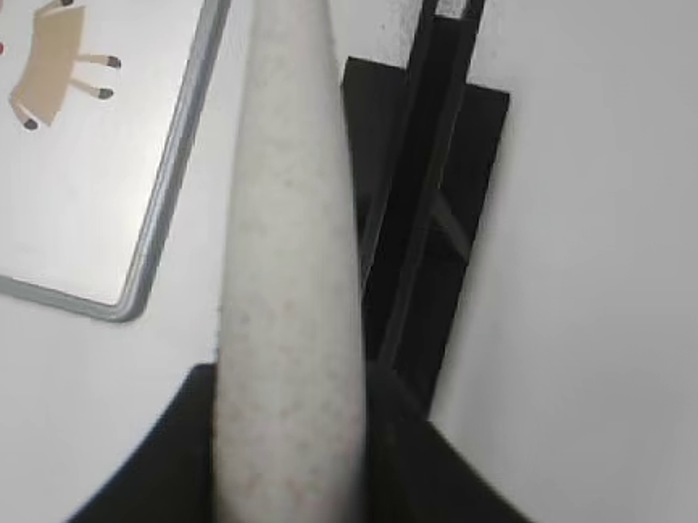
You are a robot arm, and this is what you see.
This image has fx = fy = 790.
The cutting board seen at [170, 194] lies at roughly 368 millimeters from the camera.
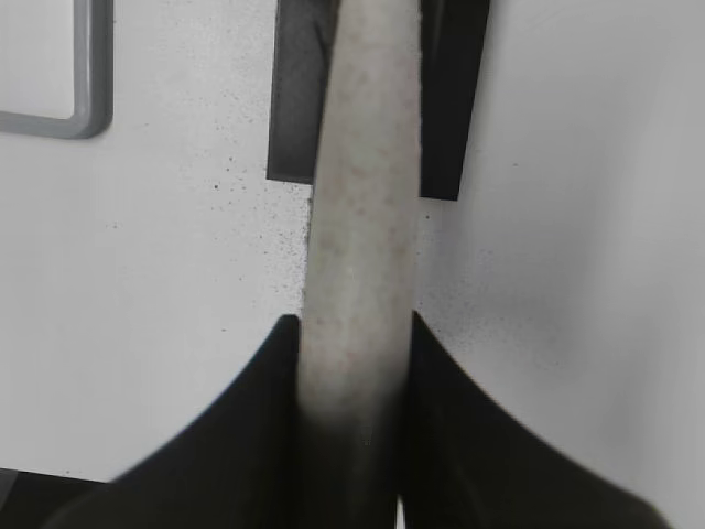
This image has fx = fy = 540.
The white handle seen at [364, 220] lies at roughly 79 millimeters from the camera.
